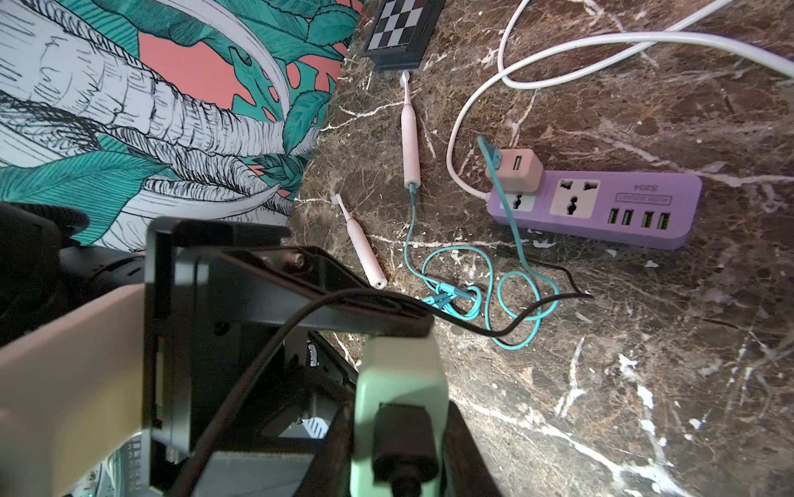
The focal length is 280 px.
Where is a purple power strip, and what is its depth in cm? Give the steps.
Location: (627, 208)
Opposite edges: (602, 239), (604, 172)
Size in the image = √((604 - 602)² + (239 - 172)²) = 67 px
Actual size ≈ 5.5 cm
Depth = focal length · actual size / size in the image = 280 · 5.5 / 67 = 23.0 cm
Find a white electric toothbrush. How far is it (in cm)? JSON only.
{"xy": [412, 177], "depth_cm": 40.3}
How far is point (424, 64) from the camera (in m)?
0.47
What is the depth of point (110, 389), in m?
0.09
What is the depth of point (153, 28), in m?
0.46
